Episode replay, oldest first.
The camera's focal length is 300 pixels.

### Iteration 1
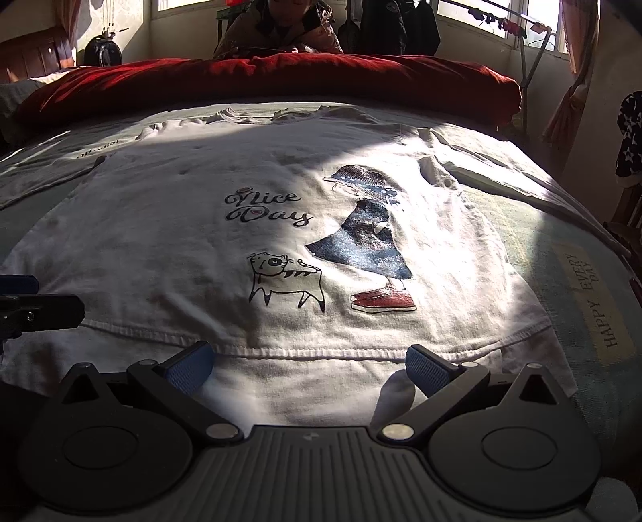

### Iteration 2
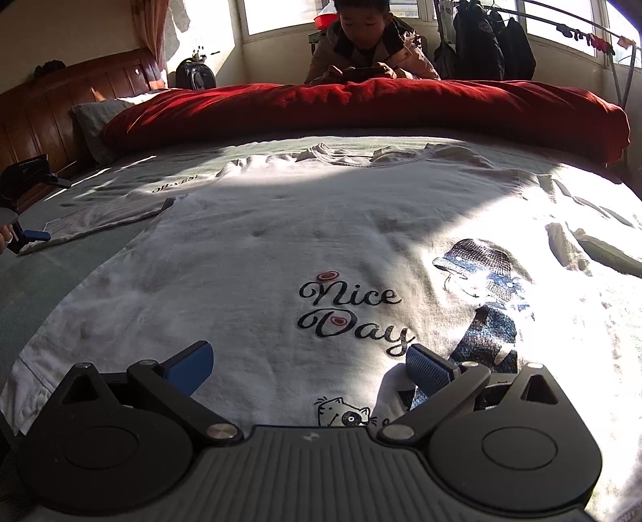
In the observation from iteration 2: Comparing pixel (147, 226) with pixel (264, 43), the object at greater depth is pixel (264, 43).
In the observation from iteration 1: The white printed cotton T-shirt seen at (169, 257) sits 18.9 cm from the camera.
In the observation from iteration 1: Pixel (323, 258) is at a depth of 19.6 cm.
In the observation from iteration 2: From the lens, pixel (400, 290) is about 18.1 cm away.
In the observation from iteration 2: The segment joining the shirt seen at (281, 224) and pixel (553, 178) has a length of 36.3 cm.
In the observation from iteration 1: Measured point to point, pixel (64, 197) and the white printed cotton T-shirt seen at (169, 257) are 23.7 cm apart.
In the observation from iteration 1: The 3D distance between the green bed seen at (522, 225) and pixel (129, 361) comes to 36.4 cm.
